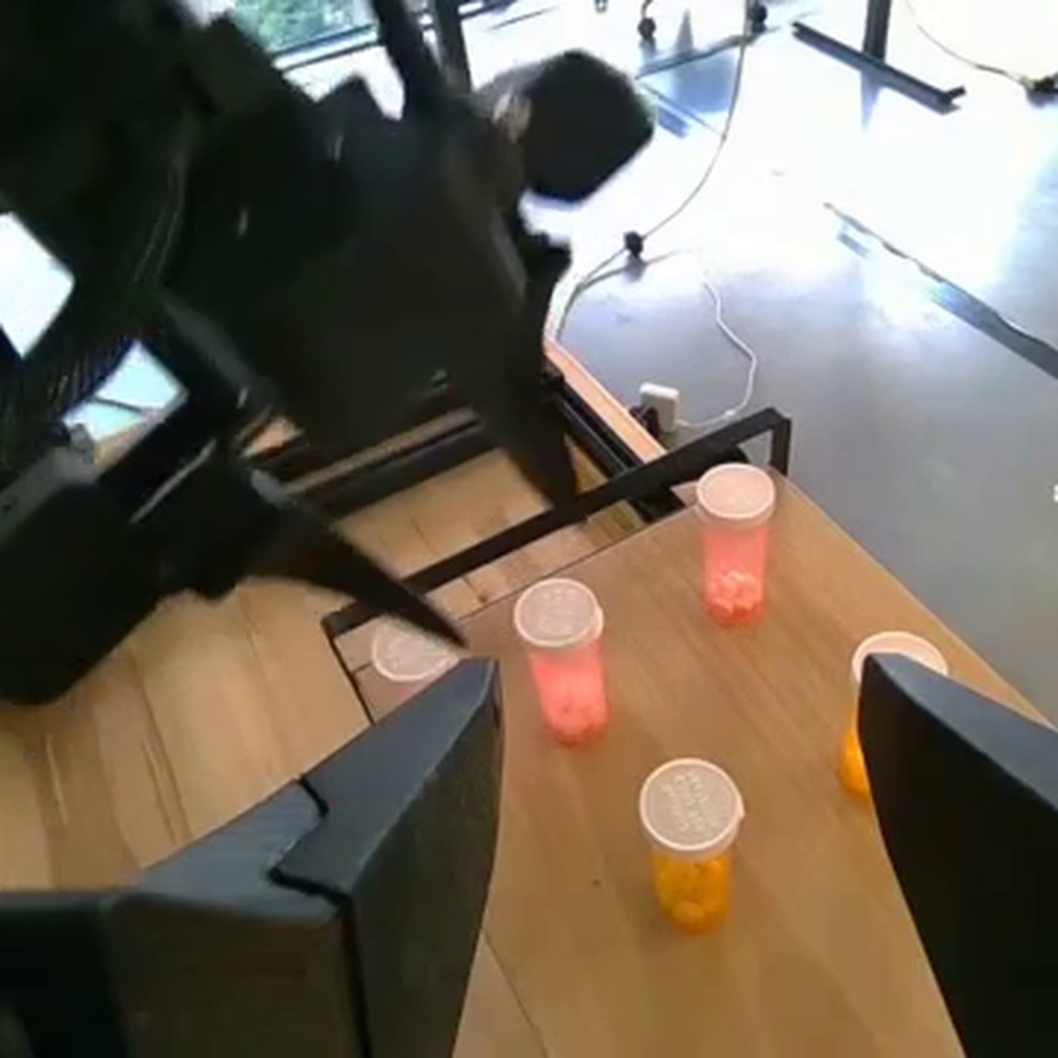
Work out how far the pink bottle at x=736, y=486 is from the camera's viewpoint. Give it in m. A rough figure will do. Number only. 0.33
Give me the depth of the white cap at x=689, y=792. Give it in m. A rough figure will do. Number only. 0.25
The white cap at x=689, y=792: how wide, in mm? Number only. 26
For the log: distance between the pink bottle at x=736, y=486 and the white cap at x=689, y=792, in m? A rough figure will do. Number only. 0.11
